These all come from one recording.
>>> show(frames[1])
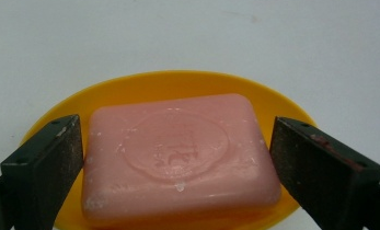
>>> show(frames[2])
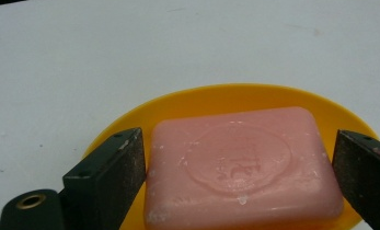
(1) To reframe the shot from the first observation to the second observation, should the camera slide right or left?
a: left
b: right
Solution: a
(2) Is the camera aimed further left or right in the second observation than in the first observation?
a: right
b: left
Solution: b
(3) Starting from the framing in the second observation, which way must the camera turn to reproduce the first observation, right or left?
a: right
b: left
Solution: a
